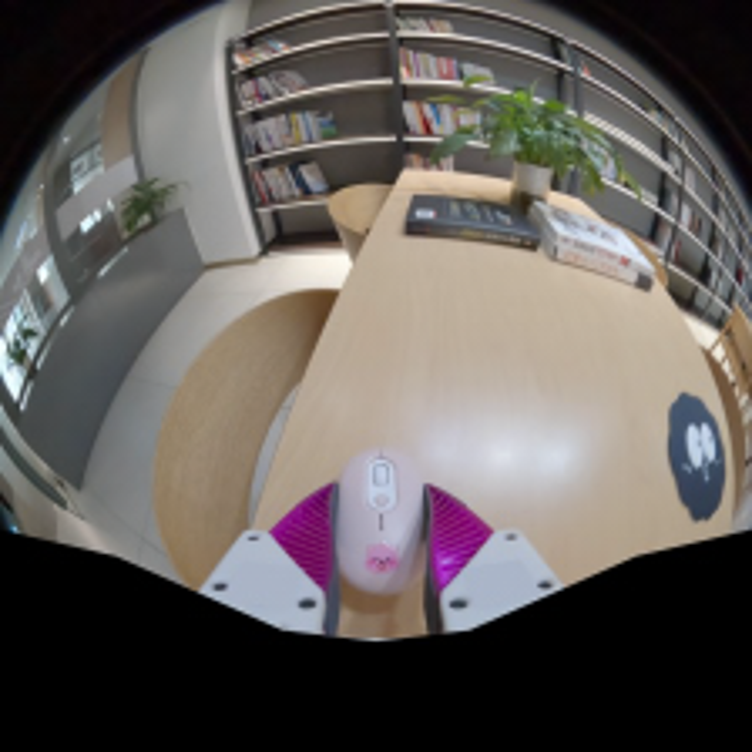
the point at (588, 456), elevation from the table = 0 mm
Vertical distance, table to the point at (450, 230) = 17 mm
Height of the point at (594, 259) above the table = 22 mm
